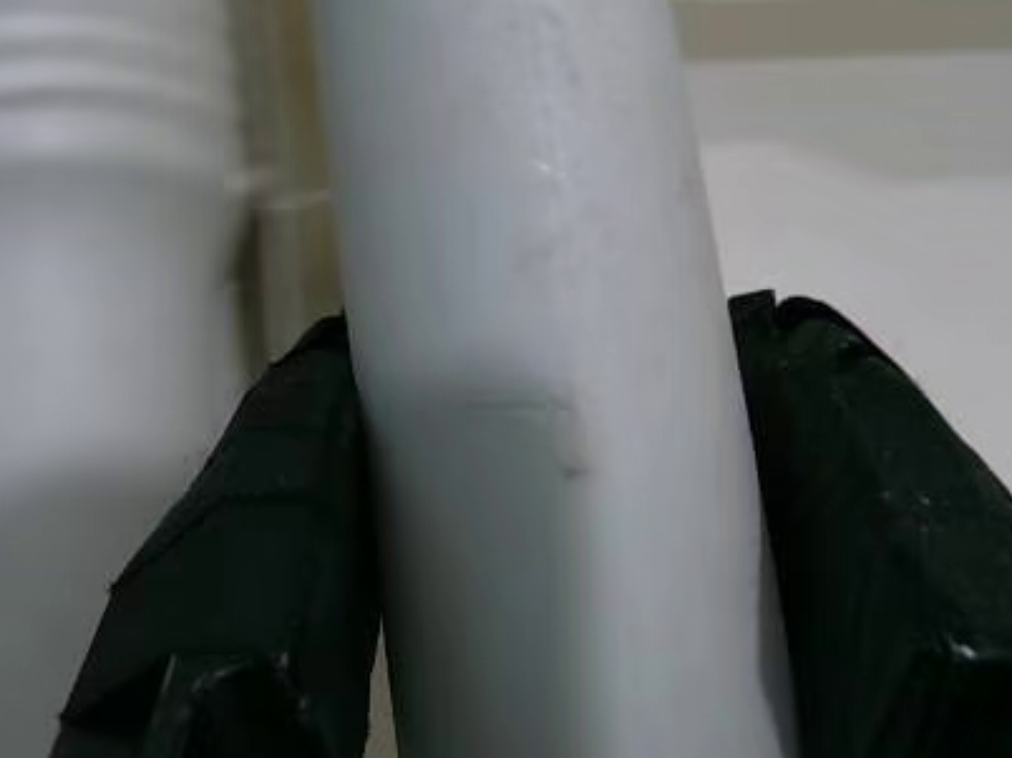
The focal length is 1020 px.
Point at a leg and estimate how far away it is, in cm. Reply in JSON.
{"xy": [514, 275], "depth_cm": 7.2}
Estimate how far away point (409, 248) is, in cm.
7.6
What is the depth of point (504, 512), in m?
0.071
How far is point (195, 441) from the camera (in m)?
0.094
